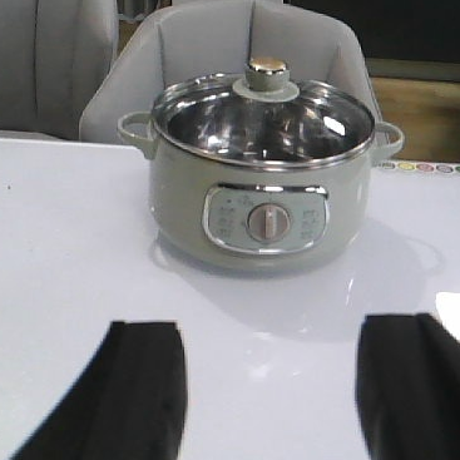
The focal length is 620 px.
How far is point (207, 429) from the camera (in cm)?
47.6
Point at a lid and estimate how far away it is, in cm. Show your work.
Pixel: (265, 120)
Opposite edges: (159, 99), (374, 127)
Apparent span = sqrt((374 - 159)^2 + (127 - 99)^2) = 217 px
Actual span ≈ 23.1 cm
Distance from the camera = focal length * actual span / apparent span = 620 * 23.1 / 217 = 66.0 cm
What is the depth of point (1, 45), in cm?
146.2
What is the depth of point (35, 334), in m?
0.555
